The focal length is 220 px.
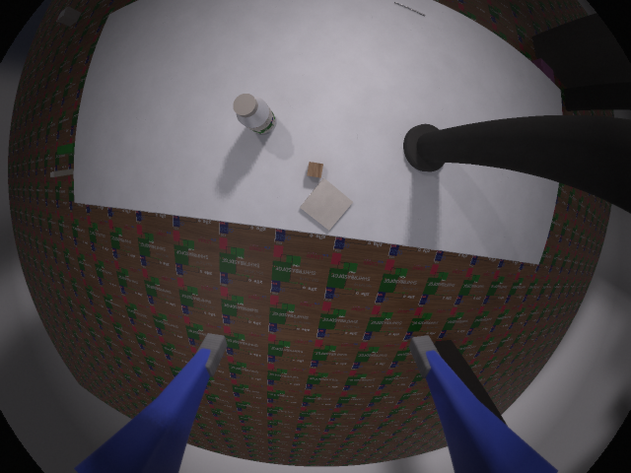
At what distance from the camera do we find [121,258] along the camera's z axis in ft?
3.892

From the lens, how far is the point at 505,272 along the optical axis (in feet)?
4.181

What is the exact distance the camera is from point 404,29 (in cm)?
28.7

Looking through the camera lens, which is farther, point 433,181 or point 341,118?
point 433,181

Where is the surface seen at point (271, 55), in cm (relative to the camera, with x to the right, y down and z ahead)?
(-8.0, -33.0, 30.9)

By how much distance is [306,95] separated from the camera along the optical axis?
1.103ft

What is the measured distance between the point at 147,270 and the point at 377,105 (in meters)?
1.595

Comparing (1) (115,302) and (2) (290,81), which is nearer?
(2) (290,81)

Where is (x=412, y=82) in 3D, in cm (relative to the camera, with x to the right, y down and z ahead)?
(18.4, -29.2, 32.6)

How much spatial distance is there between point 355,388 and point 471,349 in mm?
1115

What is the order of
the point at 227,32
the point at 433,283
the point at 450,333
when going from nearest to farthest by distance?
the point at 227,32 → the point at 433,283 → the point at 450,333

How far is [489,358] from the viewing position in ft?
5.202

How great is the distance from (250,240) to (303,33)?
101.0 cm

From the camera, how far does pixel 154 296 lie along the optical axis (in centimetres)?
127.3

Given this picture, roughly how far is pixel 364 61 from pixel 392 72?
57mm

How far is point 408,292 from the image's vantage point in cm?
127.9

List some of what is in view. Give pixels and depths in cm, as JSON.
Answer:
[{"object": "block", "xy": [315, 169], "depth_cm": 35.4}, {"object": "bottle", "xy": [254, 113], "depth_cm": 25.2}, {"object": "tile", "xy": [326, 204], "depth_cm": 38.5}]

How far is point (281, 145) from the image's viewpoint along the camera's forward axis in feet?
1.190
